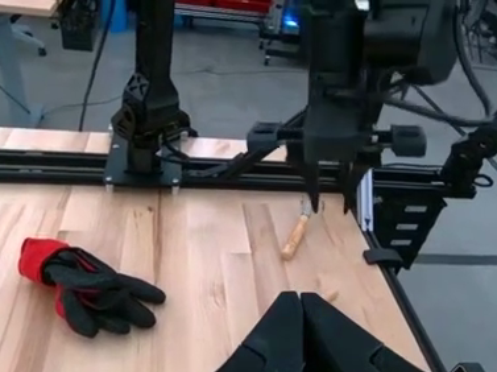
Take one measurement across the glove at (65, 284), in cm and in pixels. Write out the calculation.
Actual size ≈ 18.0 cm
Opposite edges: (18, 260), (150, 327)
Apparent size = √((150 − 18)² + (327 − 260)²) = 148 px
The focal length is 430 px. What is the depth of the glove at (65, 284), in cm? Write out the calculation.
Depth = focal length × actual size / apparent size = 430 × 18.0 / 148 = 52.3 cm
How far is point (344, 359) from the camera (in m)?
0.069
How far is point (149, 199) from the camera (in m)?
0.704
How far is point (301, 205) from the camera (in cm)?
75.6
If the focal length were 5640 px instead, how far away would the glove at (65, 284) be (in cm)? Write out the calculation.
Depth = focal length × actual size / apparent size = 5640 × 18.0 / 148 = 685.9 cm
